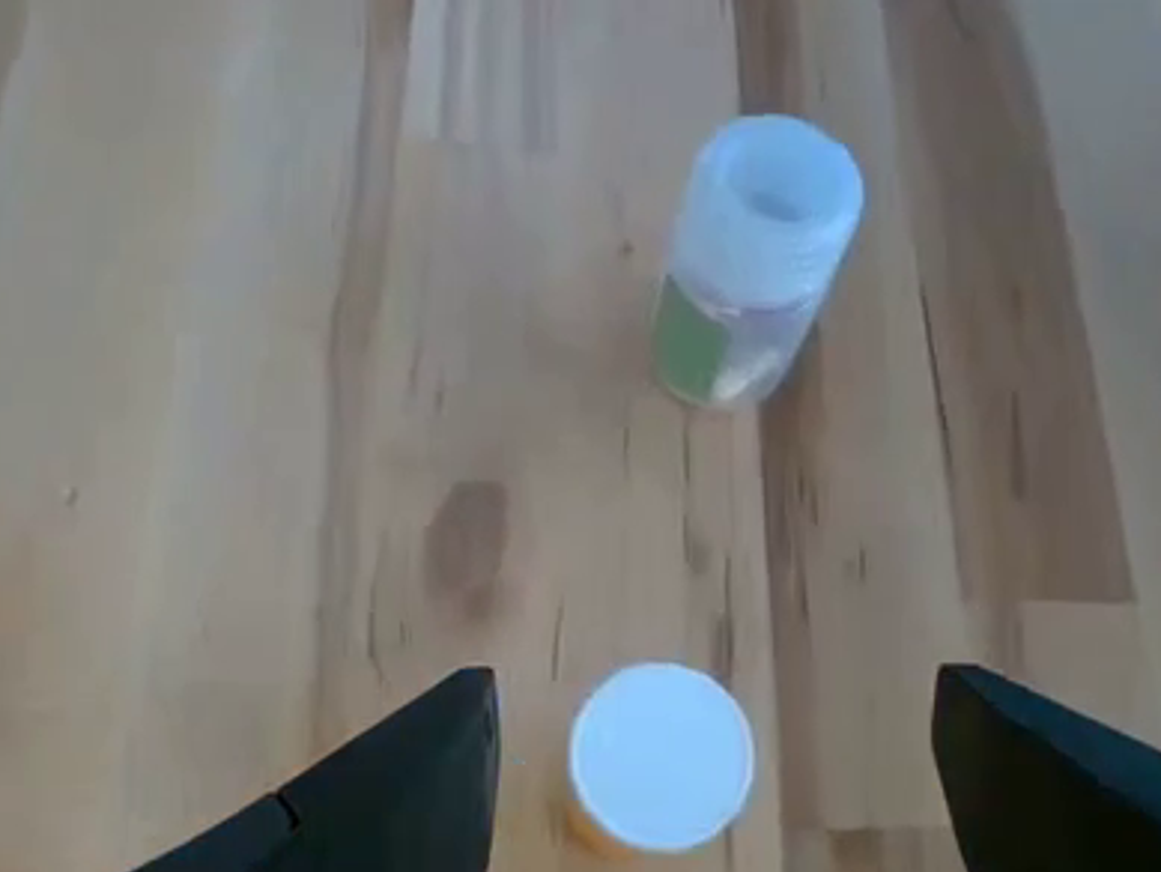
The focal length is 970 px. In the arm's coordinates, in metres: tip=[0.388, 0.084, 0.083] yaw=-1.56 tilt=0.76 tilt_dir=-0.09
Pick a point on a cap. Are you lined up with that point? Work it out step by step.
Cap: at (664, 736)
Where the gripper would land, going straight down: (689, 754)
Error right in the image ≈ -0.003 m
Error up in the image ≈ 0.003 m
Image right, in the arm's axes = (cos(yaw), sin(yaw)) = (cos(-1.56), sin(-1.56)) = (0.011, -1.000)
Image up, in the arm's axes = (-sin(yaw), cos(yaw)) = (1.000, 0.011)
Move = error right × image right + error up × image up = -0.003 × (0.011, -1.000) + 0.003 × (1.000, 0.011) = (0.003, 0.003) m
New position = tip + move = (0.388, 0.084) + (0.003, 0.003) = (0.391, 0.087) m
Length of the move = √(0.003² + 0.003²) = 0.004 m
Lined up (within 0.02 m)? 0.004 < 0.02, so yes
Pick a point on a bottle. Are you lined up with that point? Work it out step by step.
Bottle: at (777, 192)
Where the gripper would land, going straight down: (689, 754)
Error right in the image ≈ 0.017 m
Error up in the image ≈ 0.101 m
Image right, in the arm's axes = (cos(yaw), sin(yaw)) = (cos(-1.56), sin(-1.56)) = (0.011, -1.000)
Image up, in the arm's axes = (-sin(yaw), cos(yaw)) = (1.000, 0.011)
Move = error right × image right + error up × image up = 0.017 × (0.011, -1.000) + 0.101 × (1.000, 0.011) = (0.101, -0.016) m
New position = tip + move = (0.388, 0.084) + (0.101, -0.016) = (0.489, 0.068) m
Length of the move = √(0.101² + (-0.016)²) = 0.102 m
Lined up (within 0.02 m)? 0.102 ≥ 0.02, so no
